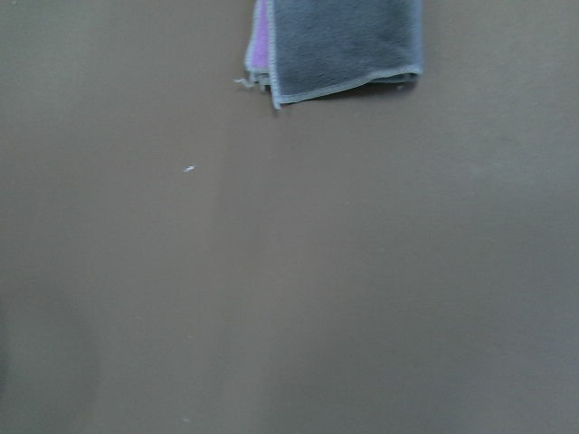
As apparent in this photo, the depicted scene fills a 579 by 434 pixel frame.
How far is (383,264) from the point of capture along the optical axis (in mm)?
282

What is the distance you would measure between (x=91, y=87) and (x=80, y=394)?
252 mm

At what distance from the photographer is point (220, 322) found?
0.981 feet

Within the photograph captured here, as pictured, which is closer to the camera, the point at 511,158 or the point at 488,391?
the point at 488,391

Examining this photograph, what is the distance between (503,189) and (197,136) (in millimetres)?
225

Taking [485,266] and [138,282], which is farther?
[138,282]

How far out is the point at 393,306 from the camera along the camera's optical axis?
275 millimetres

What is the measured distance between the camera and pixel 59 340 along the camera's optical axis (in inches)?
12.75

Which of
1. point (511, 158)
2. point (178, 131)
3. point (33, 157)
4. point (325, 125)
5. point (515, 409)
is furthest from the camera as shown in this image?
point (33, 157)

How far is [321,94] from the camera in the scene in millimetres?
309

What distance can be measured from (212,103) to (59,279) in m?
0.187

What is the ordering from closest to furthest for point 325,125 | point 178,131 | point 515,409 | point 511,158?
1. point 515,409
2. point 511,158
3. point 325,125
4. point 178,131

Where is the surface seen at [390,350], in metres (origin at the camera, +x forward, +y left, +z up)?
(0.271, -0.065, -0.087)

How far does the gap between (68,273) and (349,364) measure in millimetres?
230

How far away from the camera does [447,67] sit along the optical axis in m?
0.298

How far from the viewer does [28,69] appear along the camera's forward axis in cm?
38.4

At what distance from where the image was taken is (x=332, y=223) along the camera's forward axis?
0.295 meters

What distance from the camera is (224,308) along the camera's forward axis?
11.82 inches

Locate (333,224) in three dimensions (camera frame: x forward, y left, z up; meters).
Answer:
(0.294, -0.030, -0.006)

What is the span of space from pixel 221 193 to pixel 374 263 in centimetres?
12.5

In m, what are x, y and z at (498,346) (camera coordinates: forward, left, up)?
(0.258, -0.128, -0.081)

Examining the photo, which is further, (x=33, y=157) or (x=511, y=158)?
(x=33, y=157)

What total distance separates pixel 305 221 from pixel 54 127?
0.786ft
